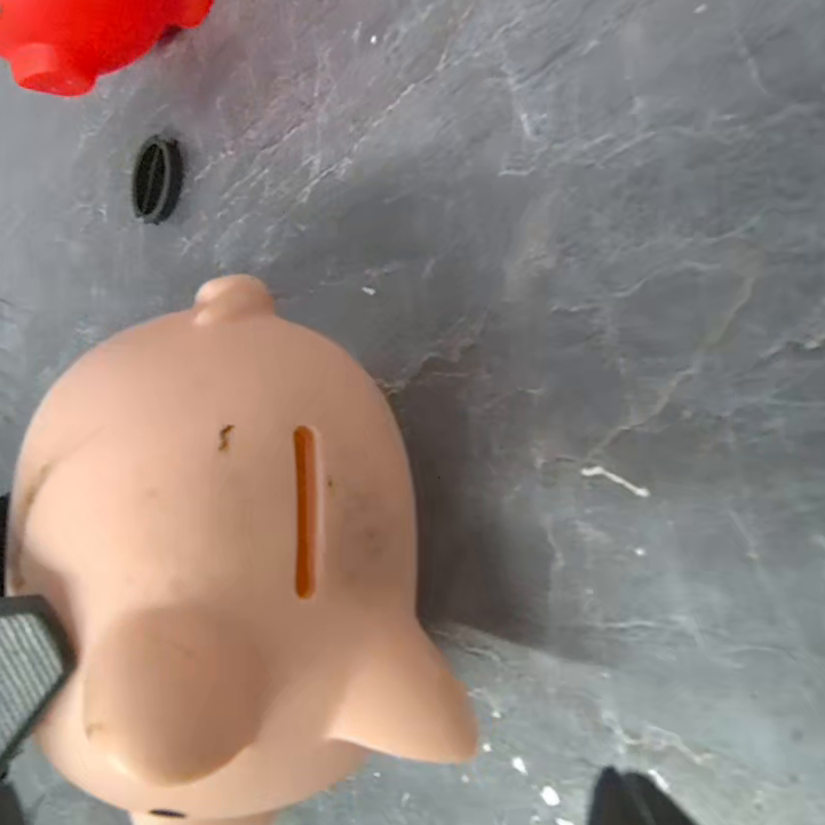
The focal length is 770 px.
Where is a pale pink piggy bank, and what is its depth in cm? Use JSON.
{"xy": [216, 524], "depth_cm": 14.6}
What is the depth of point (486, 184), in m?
0.199
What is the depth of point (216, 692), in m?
0.136
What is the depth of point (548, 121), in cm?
18.5
